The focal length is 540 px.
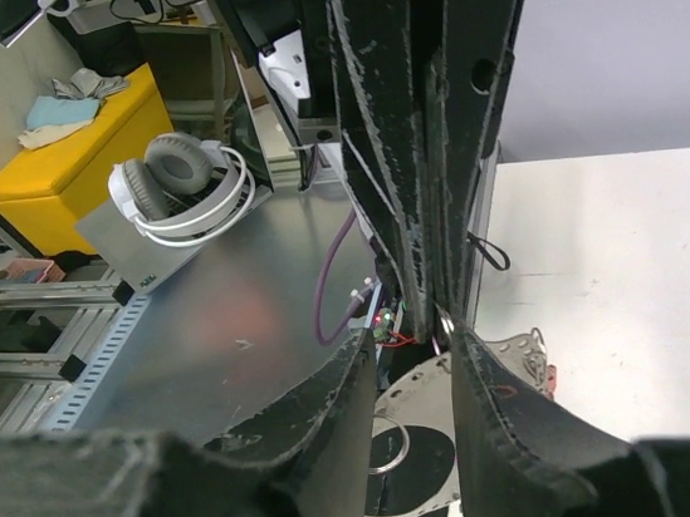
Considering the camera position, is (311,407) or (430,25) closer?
(311,407)

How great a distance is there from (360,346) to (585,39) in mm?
659

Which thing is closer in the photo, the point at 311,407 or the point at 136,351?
the point at 311,407

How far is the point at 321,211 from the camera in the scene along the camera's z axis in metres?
0.80

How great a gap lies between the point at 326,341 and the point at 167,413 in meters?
0.19

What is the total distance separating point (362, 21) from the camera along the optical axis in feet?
0.51

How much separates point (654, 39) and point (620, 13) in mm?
55

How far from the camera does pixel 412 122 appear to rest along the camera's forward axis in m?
0.16

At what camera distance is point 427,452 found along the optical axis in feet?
1.59

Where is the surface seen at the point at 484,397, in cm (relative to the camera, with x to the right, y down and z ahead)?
(2.4, 2.4, 9.1)

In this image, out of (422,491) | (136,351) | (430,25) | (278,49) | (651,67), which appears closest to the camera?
(430,25)

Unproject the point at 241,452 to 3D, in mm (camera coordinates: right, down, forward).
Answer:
(-13, 25, 71)

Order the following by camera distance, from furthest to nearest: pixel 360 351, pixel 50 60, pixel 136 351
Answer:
1. pixel 50 60
2. pixel 136 351
3. pixel 360 351

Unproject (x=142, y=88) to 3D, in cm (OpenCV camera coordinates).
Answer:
(-91.6, -78.0, 264.8)

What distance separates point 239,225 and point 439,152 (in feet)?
2.32

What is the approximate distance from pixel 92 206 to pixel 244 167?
5.853 feet

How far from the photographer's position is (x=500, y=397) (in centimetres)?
9.0

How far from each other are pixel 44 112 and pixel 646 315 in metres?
2.75

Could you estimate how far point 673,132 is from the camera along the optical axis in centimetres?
68.8

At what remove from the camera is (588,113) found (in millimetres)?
709

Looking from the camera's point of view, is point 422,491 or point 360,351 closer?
point 360,351

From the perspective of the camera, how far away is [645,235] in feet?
1.85

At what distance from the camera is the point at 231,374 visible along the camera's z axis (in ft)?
2.10
